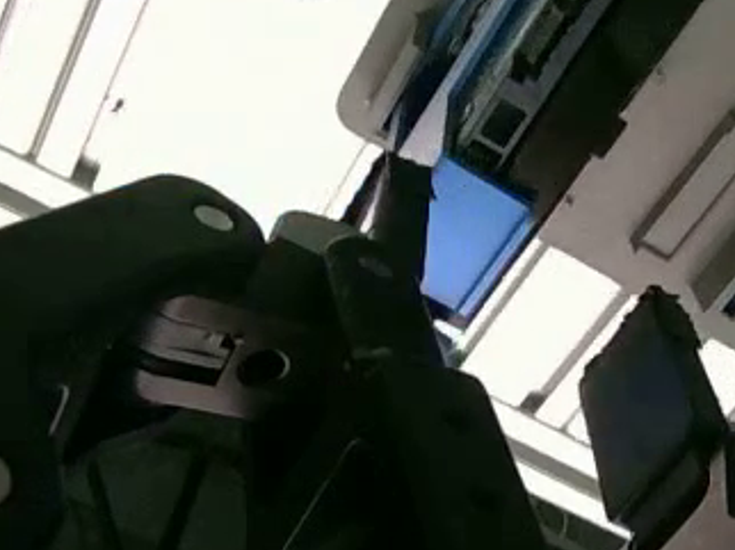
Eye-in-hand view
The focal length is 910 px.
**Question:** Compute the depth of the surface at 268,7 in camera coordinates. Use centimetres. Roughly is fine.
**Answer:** about 32 cm

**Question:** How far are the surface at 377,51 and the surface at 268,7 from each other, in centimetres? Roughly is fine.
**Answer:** about 4 cm

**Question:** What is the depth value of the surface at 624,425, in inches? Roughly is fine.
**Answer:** about 5 in

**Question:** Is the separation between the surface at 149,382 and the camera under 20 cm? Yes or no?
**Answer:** yes

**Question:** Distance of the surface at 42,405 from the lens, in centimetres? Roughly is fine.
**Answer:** about 7 cm

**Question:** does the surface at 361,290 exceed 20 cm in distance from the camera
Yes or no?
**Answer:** no

